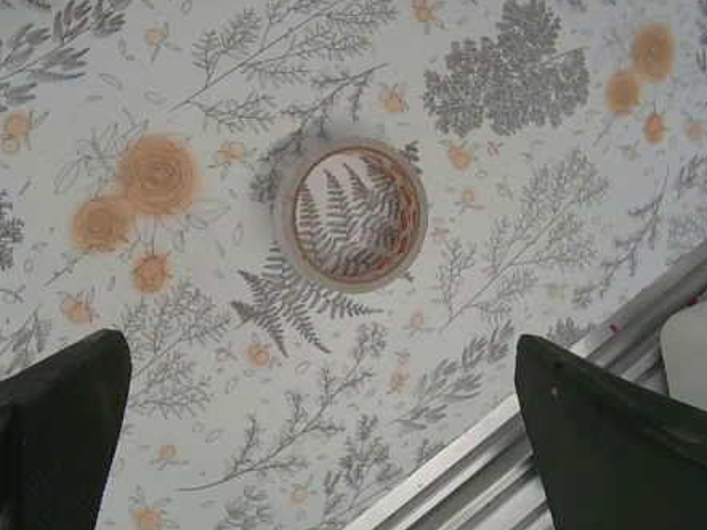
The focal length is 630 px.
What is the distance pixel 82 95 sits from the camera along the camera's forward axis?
337 mm

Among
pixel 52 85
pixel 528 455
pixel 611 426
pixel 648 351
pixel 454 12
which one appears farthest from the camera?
pixel 648 351

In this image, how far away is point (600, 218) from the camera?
0.466m

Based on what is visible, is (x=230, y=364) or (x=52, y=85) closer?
(x=52, y=85)

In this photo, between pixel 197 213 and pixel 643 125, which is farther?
pixel 643 125

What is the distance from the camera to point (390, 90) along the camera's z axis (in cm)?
40.1

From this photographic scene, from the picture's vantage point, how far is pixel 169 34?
0.351 meters

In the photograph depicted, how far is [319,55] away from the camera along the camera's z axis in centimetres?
38.3

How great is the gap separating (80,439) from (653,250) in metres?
0.466

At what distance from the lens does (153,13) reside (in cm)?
34.7

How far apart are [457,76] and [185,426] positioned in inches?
11.13

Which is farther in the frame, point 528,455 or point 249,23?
point 528,455

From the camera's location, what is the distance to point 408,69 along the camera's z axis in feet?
1.327

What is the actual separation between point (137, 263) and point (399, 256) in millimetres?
157

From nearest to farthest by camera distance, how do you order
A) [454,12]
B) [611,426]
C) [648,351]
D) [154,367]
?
1. [611,426]
2. [154,367]
3. [454,12]
4. [648,351]

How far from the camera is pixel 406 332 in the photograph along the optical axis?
41.8cm

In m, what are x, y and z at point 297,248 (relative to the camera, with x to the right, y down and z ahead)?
(-0.033, -0.009, 0.362)

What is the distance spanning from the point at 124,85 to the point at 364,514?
309mm

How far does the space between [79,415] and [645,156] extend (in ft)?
1.522

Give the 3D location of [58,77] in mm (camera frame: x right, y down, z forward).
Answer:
(-161, -102, 332)

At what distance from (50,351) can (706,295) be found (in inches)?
18.81

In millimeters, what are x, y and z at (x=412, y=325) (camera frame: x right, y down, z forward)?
(39, 40, 419)

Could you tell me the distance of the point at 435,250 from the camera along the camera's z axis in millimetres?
421
